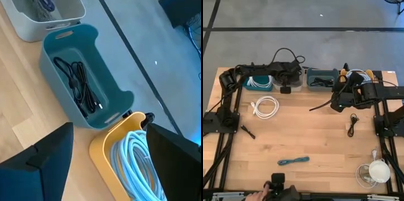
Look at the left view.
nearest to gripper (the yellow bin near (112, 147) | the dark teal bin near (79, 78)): yellow bin
